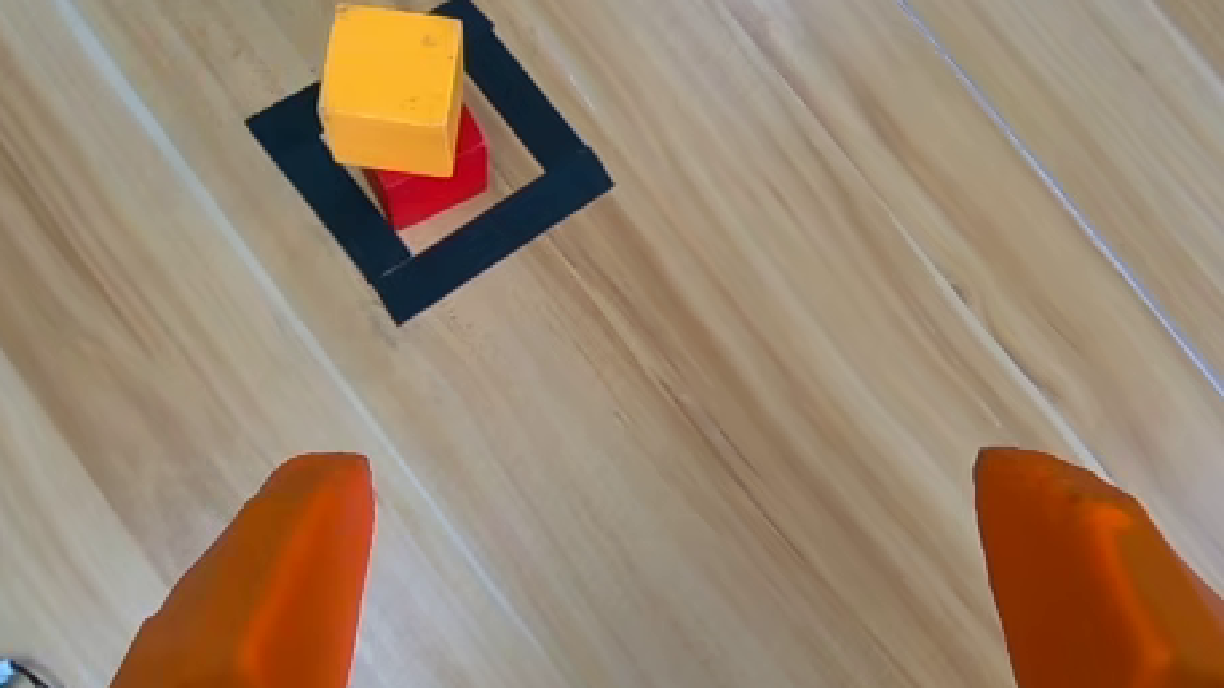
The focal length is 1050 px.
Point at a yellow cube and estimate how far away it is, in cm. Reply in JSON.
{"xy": [395, 60], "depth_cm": 33.1}
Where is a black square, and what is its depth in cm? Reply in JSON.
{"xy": [411, 285], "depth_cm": 39.9}
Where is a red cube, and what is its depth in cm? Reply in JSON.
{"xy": [411, 199], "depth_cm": 38.6}
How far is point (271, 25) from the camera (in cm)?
41.3
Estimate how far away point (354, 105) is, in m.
0.33
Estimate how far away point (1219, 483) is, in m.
0.42
